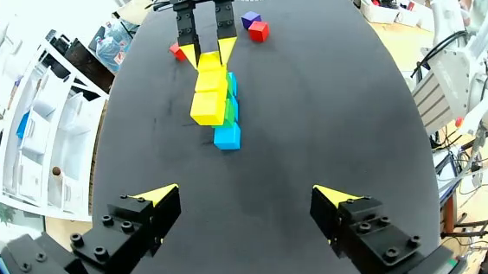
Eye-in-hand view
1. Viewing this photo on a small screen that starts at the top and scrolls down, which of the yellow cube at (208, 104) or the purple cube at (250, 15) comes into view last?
the yellow cube
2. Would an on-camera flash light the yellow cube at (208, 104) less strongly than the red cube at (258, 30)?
no
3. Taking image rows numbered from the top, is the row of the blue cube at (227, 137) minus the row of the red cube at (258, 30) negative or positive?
positive
